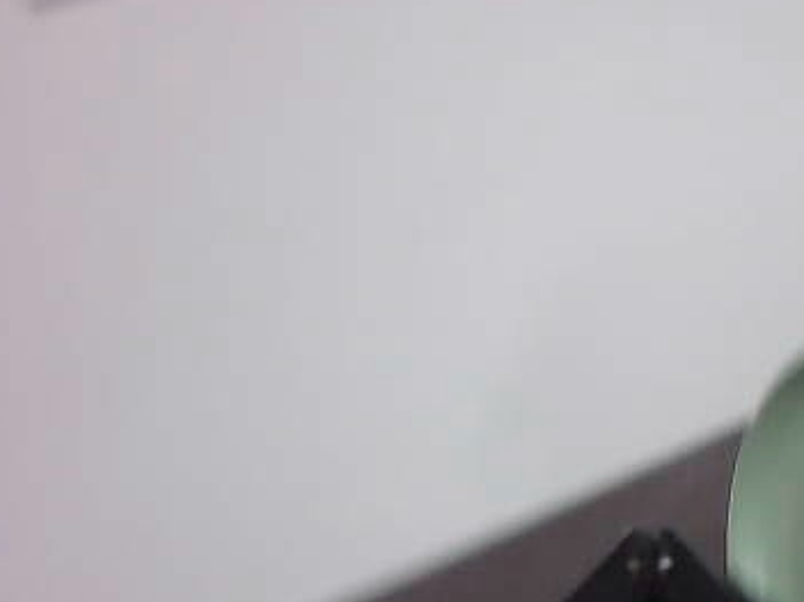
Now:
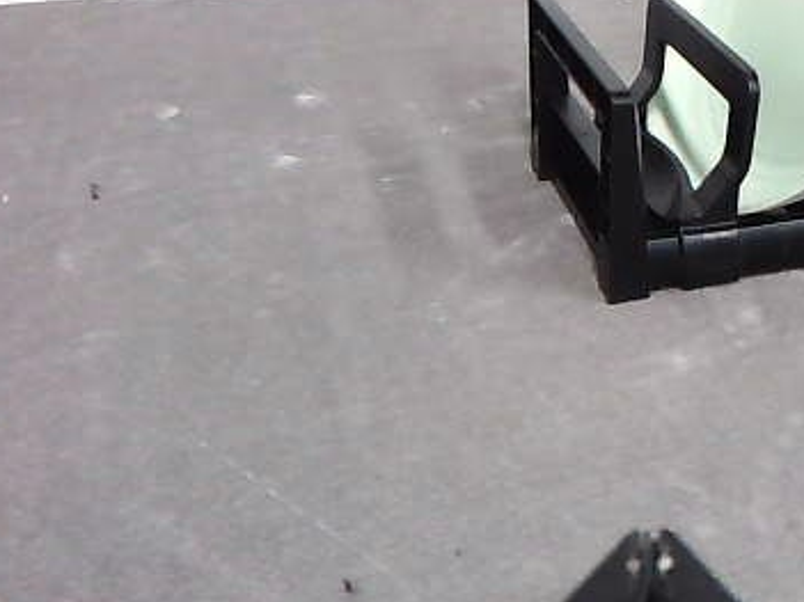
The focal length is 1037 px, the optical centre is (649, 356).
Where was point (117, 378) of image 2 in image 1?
out of view
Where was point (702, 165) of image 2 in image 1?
out of view
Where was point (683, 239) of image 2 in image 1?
out of view
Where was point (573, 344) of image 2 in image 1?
out of view
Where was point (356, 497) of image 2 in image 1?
out of view
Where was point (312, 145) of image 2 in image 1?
out of view
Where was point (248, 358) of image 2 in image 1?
out of view
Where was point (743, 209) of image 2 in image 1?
out of view
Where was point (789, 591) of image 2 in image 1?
out of view
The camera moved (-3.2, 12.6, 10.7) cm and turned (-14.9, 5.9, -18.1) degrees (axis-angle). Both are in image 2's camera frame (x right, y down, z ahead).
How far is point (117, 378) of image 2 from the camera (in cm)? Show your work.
Match in image 1: out of view, so can't triangulate
Depth by eye: about 33.1 cm
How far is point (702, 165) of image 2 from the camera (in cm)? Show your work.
Match in image 1: out of view, so can't triangulate
Depth by eye: about 43.4 cm
